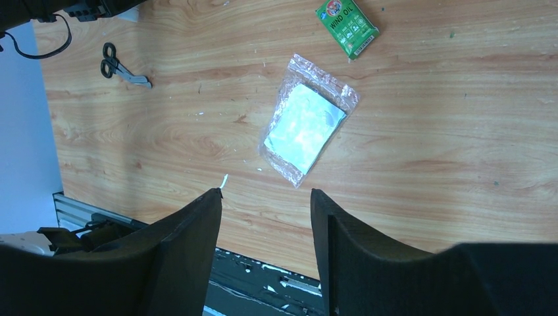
the plastic bag at (x=316, y=99) less than 300 mm from the end effector fingertips
yes

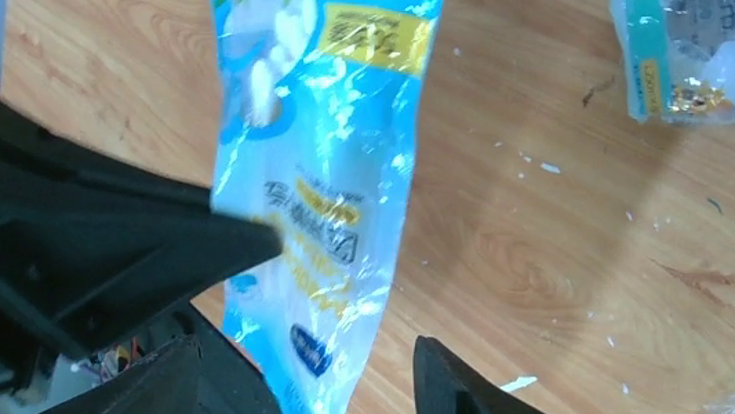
the long blue plastic packet at (x=327, y=10) less than 43 mm from the end effector fingertips
no

